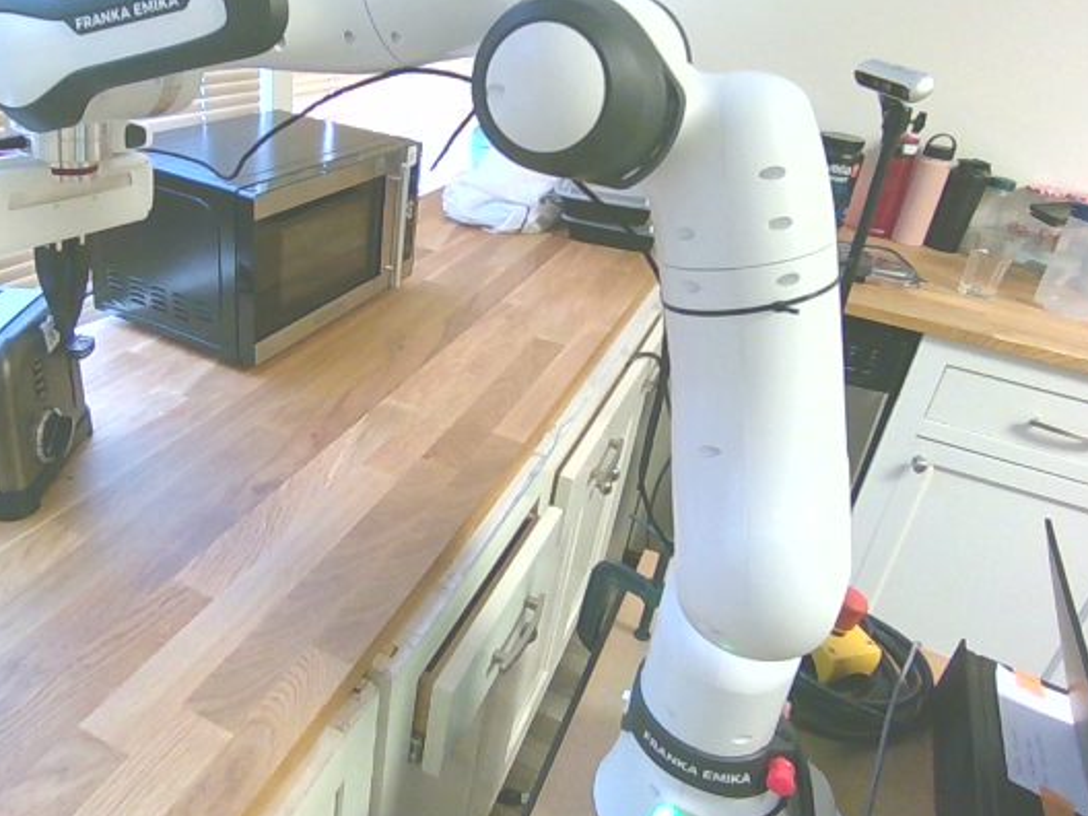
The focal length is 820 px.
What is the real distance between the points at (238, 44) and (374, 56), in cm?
8.8
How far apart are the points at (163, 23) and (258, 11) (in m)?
0.067
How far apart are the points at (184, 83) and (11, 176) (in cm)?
16.8
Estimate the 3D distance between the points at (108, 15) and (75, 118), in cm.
9.8
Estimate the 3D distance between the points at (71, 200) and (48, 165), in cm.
4.3
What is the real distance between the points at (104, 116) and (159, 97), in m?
0.050
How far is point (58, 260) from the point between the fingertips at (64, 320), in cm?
7.3
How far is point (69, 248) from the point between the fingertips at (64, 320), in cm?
8.1
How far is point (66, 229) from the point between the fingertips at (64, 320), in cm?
10.4
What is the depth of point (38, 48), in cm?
55.6
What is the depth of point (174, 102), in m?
0.678
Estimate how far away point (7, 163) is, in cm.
68.4
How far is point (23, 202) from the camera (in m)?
0.708
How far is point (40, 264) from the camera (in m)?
0.776
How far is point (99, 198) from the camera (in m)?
0.783
